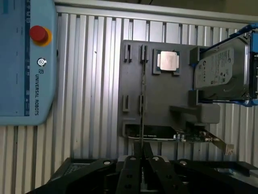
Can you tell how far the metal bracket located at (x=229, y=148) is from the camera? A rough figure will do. 25 centimeters
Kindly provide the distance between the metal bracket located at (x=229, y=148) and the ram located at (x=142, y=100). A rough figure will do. 18 centimeters
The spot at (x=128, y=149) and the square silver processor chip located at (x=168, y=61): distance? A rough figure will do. 22 centimeters
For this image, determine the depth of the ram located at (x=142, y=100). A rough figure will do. 35 centimeters
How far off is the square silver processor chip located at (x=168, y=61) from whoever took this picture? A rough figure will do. 35 centimeters
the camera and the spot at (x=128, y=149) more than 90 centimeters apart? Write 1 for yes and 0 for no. 0
